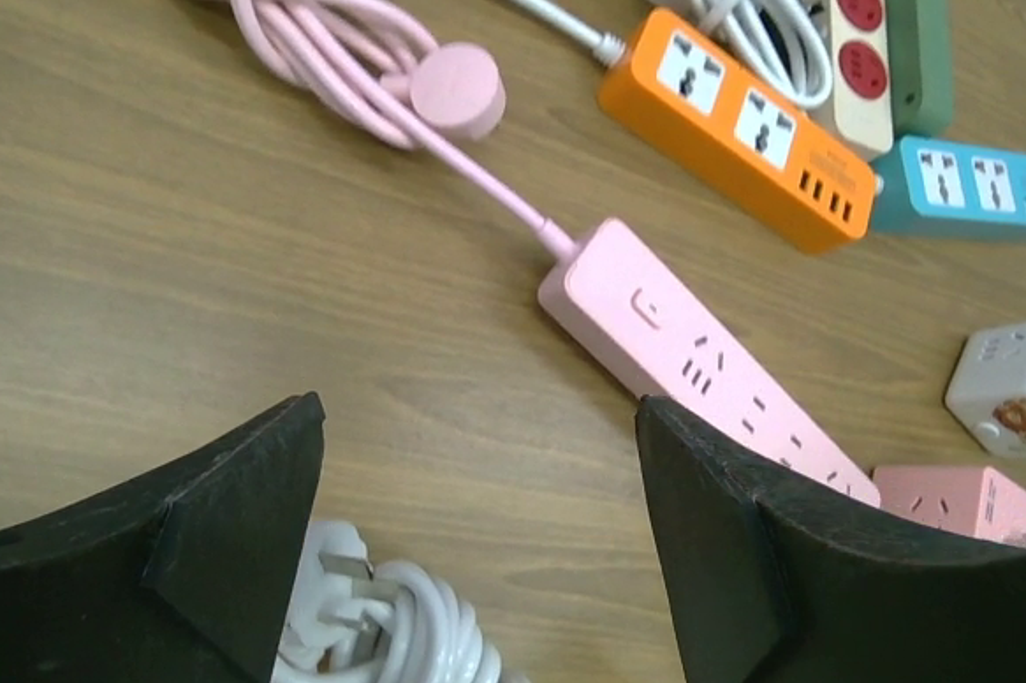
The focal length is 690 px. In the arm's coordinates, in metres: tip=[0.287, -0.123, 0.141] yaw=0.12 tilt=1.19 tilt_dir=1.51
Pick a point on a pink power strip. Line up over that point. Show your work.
Pink power strip: at (616, 298)
Spot straight below the gripper: (353, 456)
Gap right in the image ≈ 0.098 m
Gap up in the image ≈ 0.065 m
Image right, in the arm's axes = (cos(yaw), sin(yaw)) = (cos(0.12), sin(0.12)) = (0.993, 0.120)
Image up, in the arm's axes = (-sin(yaw), cos(yaw)) = (-0.120, 0.993)
Move = gap right * image right + gap up * image up = 0.098 * (0.993, 0.120) + 0.065 * (-0.120, 0.993) = (0.090, 0.076) m
New position = tip + move = (0.287, -0.123) + (0.090, 0.076) = (0.377, -0.047) m
Length of the move = sqrt(0.090^2 + 0.076^2) = 0.118 m
Lined up to begin with (within 0.02 m)? 0.118 >= 0.02, so no
